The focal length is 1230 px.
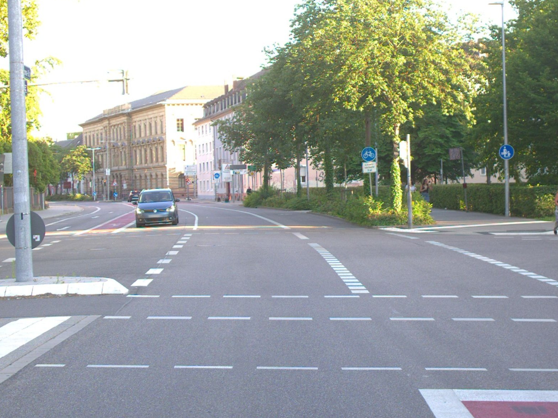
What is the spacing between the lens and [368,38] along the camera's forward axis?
44.4m

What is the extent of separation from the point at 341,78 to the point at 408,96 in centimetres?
715

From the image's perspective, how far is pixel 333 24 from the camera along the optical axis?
5129 centimetres

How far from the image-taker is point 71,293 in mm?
17502

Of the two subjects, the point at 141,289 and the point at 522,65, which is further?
the point at 522,65

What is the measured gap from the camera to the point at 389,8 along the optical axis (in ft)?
148

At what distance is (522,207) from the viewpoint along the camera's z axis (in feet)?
164

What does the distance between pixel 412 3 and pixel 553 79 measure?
6.48 meters

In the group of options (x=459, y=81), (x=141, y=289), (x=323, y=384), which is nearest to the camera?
(x=323, y=384)

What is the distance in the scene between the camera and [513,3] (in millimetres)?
49134

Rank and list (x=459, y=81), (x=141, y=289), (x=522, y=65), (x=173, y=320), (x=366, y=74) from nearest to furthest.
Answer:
(x=173, y=320) → (x=141, y=289) → (x=366, y=74) → (x=459, y=81) → (x=522, y=65)

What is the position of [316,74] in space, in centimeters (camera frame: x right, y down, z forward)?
(158, -566, 5196)

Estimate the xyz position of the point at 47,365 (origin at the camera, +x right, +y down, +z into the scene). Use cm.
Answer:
(-195, 131, 1033)

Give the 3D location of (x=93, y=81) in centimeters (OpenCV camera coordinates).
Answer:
(-660, -453, 4358)

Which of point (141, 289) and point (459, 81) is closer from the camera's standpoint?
point (141, 289)

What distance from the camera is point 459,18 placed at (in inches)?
1824

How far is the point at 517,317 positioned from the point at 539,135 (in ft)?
117

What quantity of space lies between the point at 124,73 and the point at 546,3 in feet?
73.6

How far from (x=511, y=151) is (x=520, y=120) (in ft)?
19.0

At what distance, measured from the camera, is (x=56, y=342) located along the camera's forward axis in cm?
1196

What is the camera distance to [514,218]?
47149 millimetres

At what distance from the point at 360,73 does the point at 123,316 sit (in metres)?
30.6

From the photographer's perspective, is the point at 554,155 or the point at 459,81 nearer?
the point at 459,81
